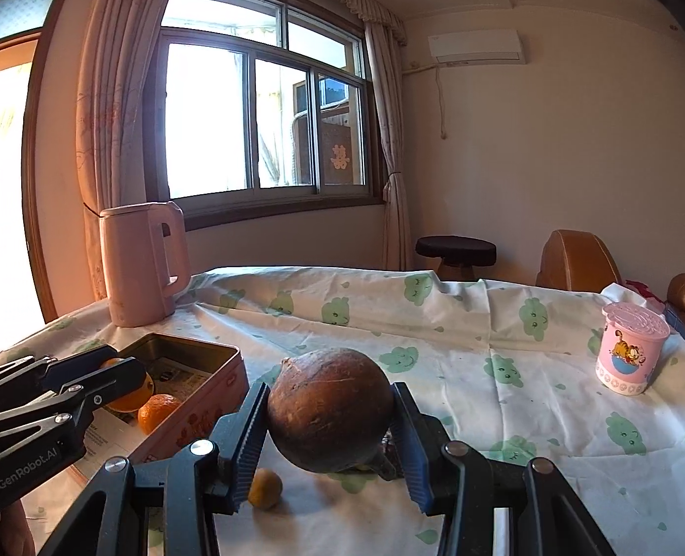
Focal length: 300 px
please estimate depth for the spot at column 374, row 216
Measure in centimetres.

The spot at column 374, row 216 sits about 231.8 cm away.

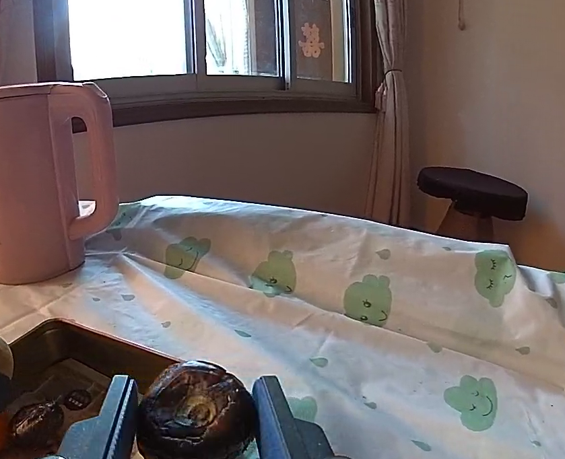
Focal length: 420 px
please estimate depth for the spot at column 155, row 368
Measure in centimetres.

The spot at column 155, row 368 sits about 22.7 cm away.

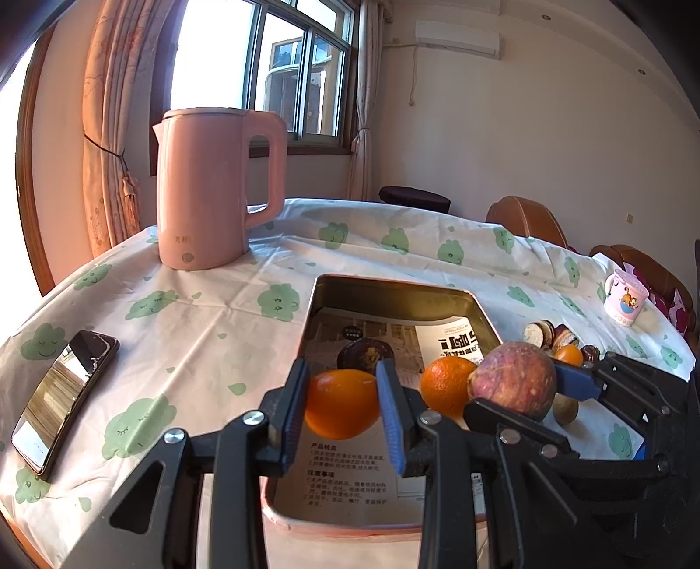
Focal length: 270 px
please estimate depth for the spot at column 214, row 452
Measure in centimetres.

The spot at column 214, row 452 sits about 6.5 cm away.

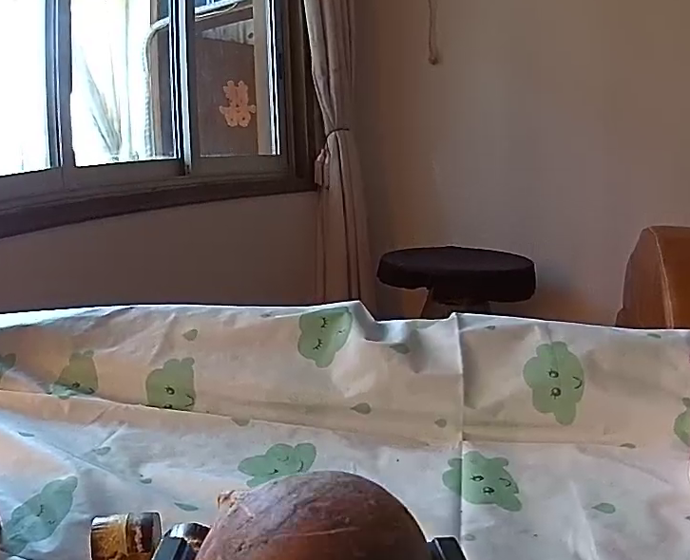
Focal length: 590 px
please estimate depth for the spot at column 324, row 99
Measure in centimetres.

The spot at column 324, row 99 sits about 235.5 cm away.

